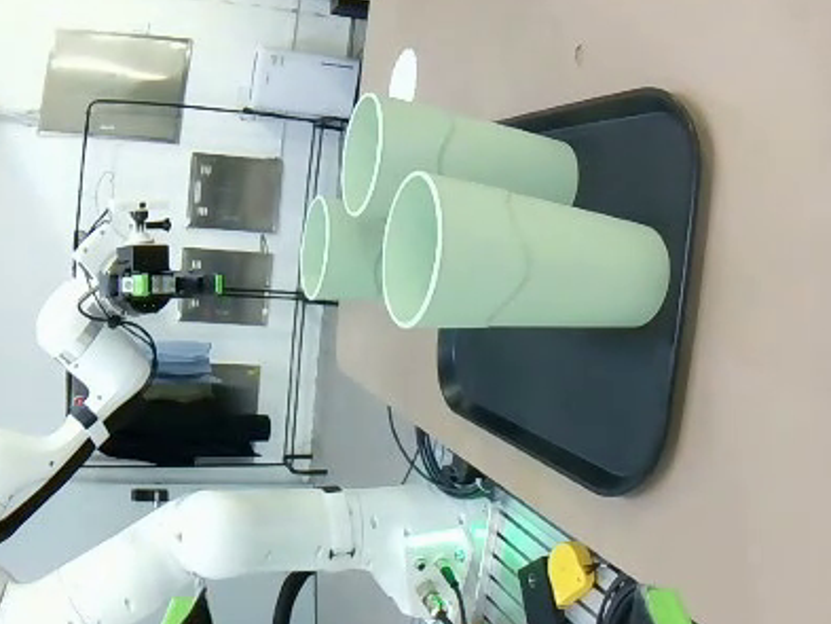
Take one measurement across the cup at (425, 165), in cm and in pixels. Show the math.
True size ≈ 17.2 cm
Edges: (343, 151), (574, 193)
Size in the image = sqrt((574 - 343)^2 + (193 - 151)^2) = 235 px
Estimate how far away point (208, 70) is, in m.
3.952
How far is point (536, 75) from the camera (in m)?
0.597
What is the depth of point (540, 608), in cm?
81.6
